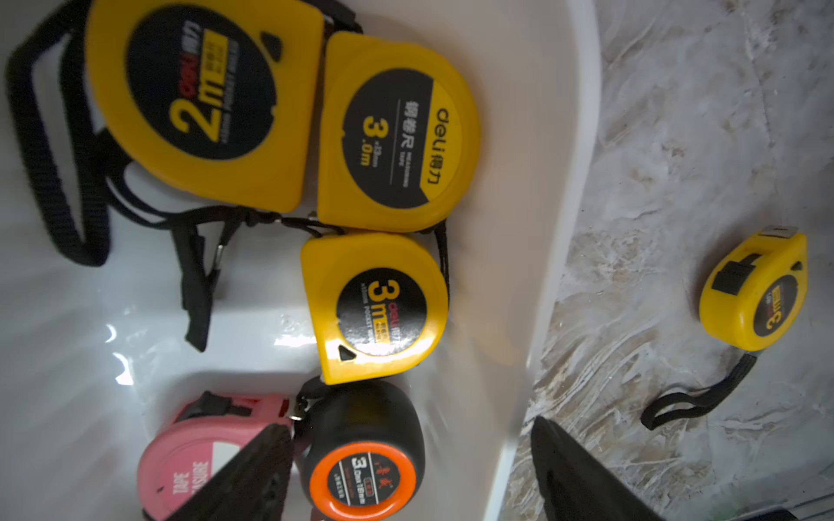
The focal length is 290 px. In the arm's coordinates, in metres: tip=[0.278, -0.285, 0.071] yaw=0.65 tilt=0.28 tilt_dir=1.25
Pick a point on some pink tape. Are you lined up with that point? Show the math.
Pink tape: pixel (197, 450)
Spot straight below the gripper: (395, 376)
Gap right in the picture ~ -0.083 m
Gap up in the picture ~ -0.027 m
Picture right, in the arm's axes = (cos(yaw), sin(yaw)) = (cos(0.65), sin(0.65)) = (0.796, 0.605)
Picture up, in the arm's axes = (-sin(yaw), cos(yaw)) = (-0.605, 0.796)
Move = gap right * picture right + gap up * picture up = -0.083 * (0.796, 0.605) + (-0.027) * (-0.605, 0.796) = (-0.050, -0.072) m
New position = tip + move = (0.278, -0.285) + (-0.050, -0.072) = (0.228, -0.357) m
Length of the move = sqrt((-0.050)**2 + (-0.072)**2) = 0.088 m
Lined up (within 0.02 m)? 0.088 >= 0.02, so no
